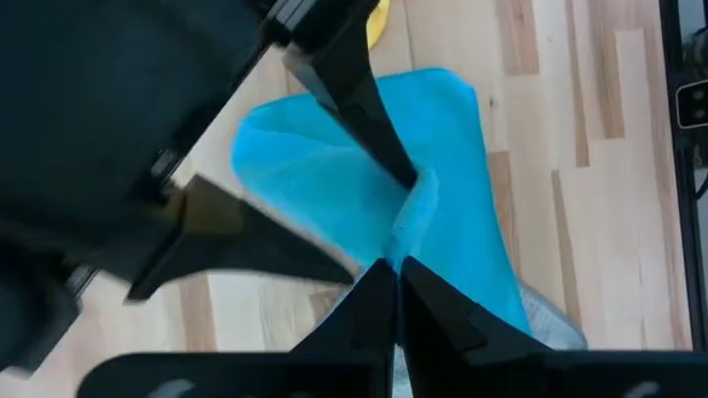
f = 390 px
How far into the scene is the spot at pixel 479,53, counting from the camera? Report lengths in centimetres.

~39.1 cm

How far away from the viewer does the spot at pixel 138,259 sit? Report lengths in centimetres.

~11.2 cm

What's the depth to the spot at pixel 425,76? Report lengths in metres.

~0.381 m

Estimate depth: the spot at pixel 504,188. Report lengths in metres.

~0.395 m

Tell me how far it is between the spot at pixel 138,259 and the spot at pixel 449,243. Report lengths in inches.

~12.3 in

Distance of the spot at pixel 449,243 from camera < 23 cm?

no

